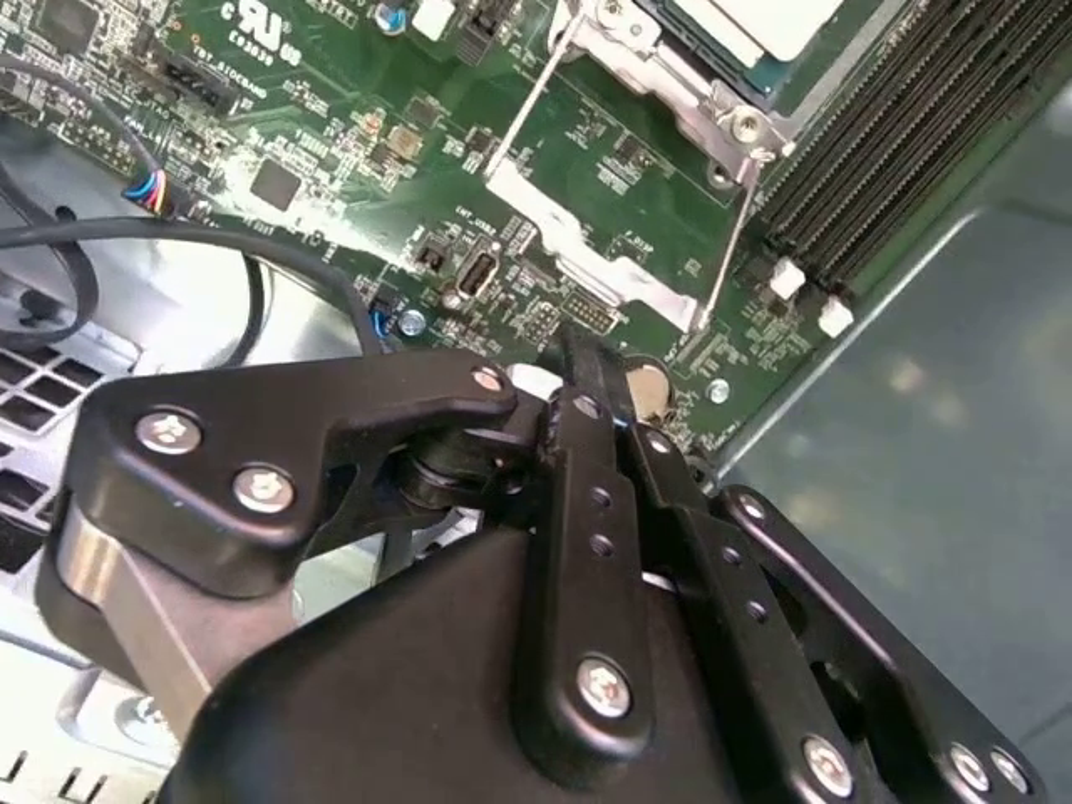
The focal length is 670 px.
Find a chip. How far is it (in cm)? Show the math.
Pixel: (277, 185)
Opposite edges: (257, 175), (294, 195)
Apparent span = sqrt((294 - 257)^2 + (195 - 175)^2) = 42 px
True span ≈ 1.1 cm
Depth = focal length * true span / apparent span = 670 * 1.1 / 42 = 17.5 cm
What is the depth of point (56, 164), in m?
0.190
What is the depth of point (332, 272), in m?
0.184
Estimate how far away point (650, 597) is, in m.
0.089
